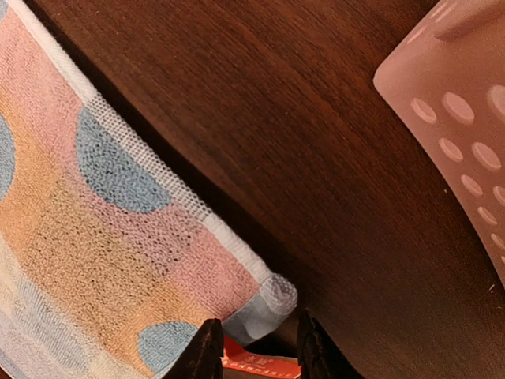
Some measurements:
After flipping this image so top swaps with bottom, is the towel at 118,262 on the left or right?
Left.
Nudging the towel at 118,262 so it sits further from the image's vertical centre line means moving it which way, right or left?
Left.
